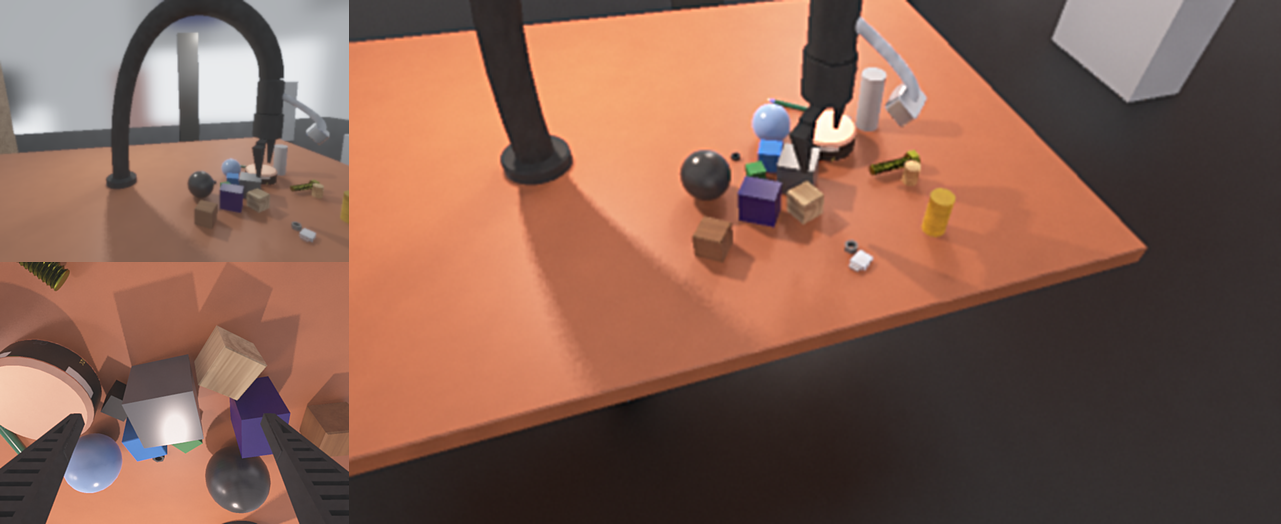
How much distance lies between the block at (163, 402) and the can at (45, 387), point to point, in mm?
~85 millimetres.
the block at (163, 402) further than 81 millimetres from cam
Yes.
Estimate the distance between the camera and the nut at (159, 459). (Unit: mm)
~264 millimetres.
Which is nearer to the camera, would you say: the can at (45, 387) or the cube at (115, 401)?
The can.
distance from the ball at (94, 463) to the cube at (115, 401), in mm?
~62 millimetres.
Do you think the ball at (94, 463) or pixel (126, 330) is closer to the camera?
Pixel (126, 330).
